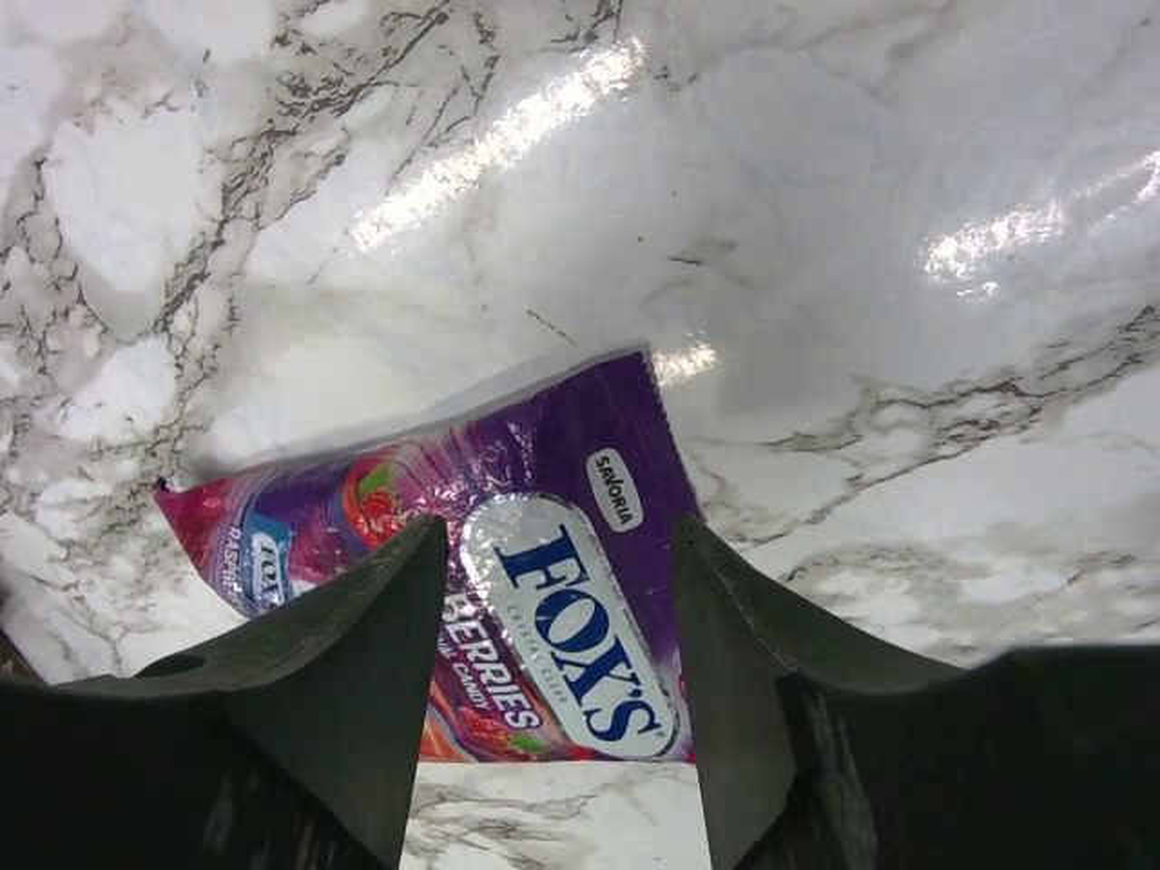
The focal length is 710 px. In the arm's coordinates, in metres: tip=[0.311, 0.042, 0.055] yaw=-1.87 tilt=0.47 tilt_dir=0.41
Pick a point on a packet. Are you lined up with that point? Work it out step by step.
Packet: at (562, 488)
Where the gripper would land: (591, 473)
Gap right in the picture ≈ -0.006 m
Gap up in the picture ≈ -0.003 m
Picture right, in the arm's axes = (cos(yaw), sin(yaw)) = (cos(-1.87), sin(-1.87)) = (-0.295, -0.956)
Picture up, in the arm's axes = (-sin(yaw), cos(yaw)) = (0.956, -0.295)
Move = gap right · picture right + gap up · picture up = -0.006 · (-0.295, -0.956) + (-0.003) · (0.956, -0.295) = (-0.001, 0.007) m
Goal = tip + move = (0.311, 0.042) + (-0.001, 0.007) = (0.310, 0.049) m
Distance to move = √((-0.001)² + 0.007²) = 0.007 m
Lined up (within 0.02 m)? 0.007 < 0.02, so yes
